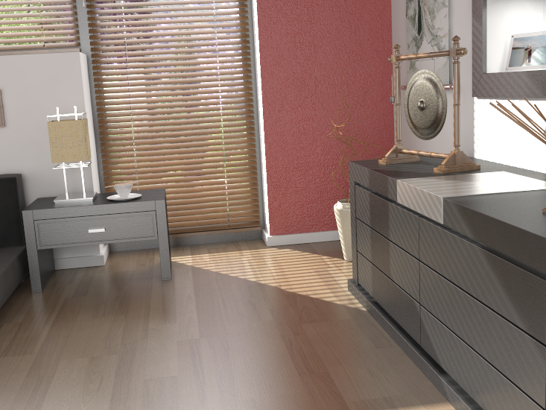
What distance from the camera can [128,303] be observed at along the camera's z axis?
121 inches

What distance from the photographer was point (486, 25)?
2768 millimetres

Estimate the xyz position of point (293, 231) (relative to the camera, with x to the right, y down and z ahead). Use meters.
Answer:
(0.13, 0.16, 4.04)

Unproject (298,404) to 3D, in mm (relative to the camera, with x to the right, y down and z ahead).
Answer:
(77, 607, 2018)

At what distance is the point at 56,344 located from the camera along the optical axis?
2.61m

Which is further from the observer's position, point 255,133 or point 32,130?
point 255,133

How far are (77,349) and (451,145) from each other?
6.41ft

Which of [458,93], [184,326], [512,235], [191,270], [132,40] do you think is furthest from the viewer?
[132,40]

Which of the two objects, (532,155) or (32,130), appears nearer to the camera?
(532,155)

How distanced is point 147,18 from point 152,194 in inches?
43.2

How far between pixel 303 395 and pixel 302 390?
0.12 feet

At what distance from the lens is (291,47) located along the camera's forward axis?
12.6 feet

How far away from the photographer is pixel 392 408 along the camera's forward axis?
197cm

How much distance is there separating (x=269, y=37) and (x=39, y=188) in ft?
5.12

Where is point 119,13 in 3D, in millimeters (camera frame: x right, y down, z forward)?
(-909, -1132, 3898)

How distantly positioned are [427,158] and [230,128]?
1513 mm

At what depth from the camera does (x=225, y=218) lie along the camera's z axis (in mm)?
4156

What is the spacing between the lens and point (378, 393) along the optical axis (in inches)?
81.1

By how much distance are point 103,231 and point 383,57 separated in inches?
75.8

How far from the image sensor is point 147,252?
159 inches

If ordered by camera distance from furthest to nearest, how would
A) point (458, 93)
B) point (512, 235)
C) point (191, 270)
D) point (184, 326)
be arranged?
point (191, 270) → point (184, 326) → point (458, 93) → point (512, 235)

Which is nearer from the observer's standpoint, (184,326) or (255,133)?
(184,326)

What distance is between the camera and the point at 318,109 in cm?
393
